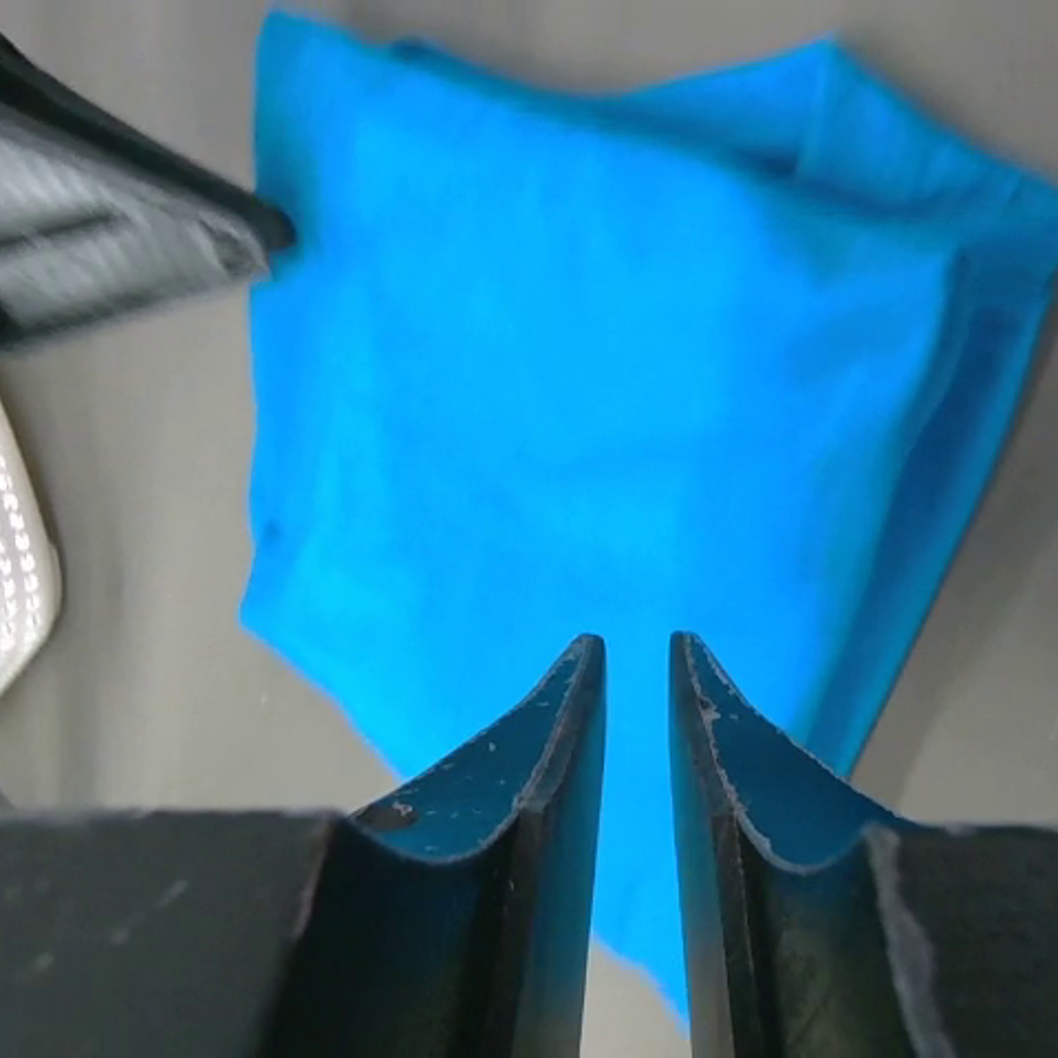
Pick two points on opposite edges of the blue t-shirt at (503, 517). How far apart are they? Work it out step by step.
Physical size ≈ 21.4 cm
Edges: (388, 766), (710, 72)
Size in the image = √((710 - 388)² + (766 - 72)²) = 765 px
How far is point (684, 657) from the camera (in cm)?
12.9
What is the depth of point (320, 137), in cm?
24.8
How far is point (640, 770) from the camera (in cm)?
21.2
